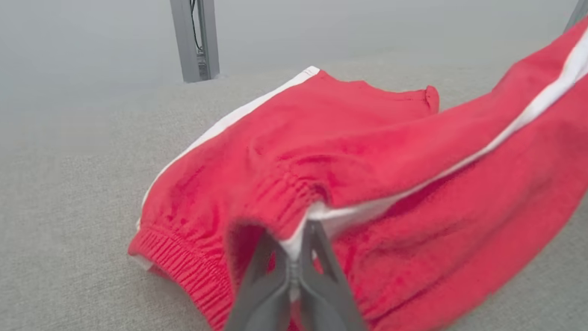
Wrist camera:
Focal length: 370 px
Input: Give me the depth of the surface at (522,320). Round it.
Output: 19 centimetres
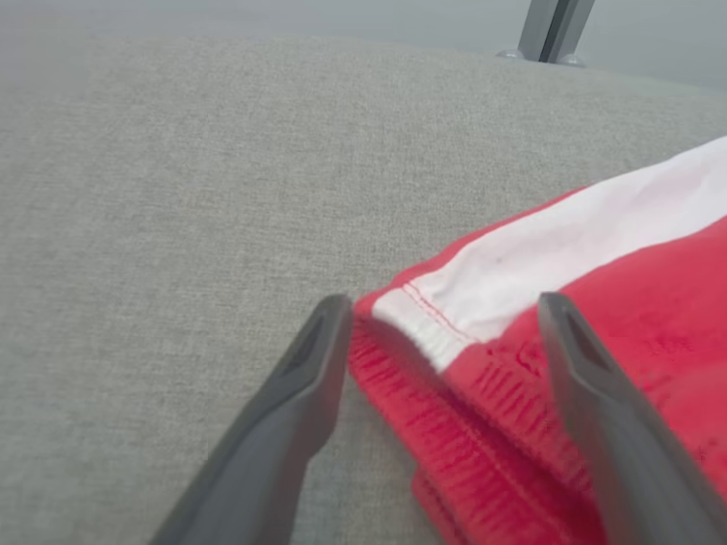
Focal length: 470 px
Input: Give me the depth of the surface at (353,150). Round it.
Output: 20 centimetres
